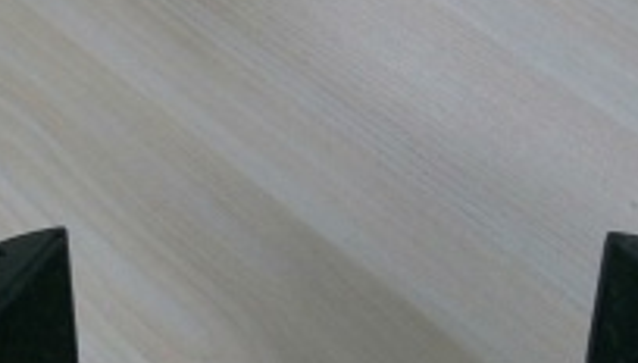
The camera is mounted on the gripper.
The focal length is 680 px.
Give me the range from the camera to the spot at pixel x=564, y=248.
=> 0.194 metres.
Can you tell me whether the spot at pixel x=386, y=361 or the spot at pixel x=92, y=98 is closer to the camera?
=> The spot at pixel x=386, y=361.
Estimate, in the real 3D scene, the distance from the spot at pixel x=564, y=248 to the spot at pixel x=580, y=117.
=> 0.040 metres.
distance from camera to the spot at pixel x=592, y=223?
=> 0.196 metres.
Straight-line distance, the spot at pixel x=592, y=223 to the spot at pixel x=458, y=57?
=> 0.063 metres.
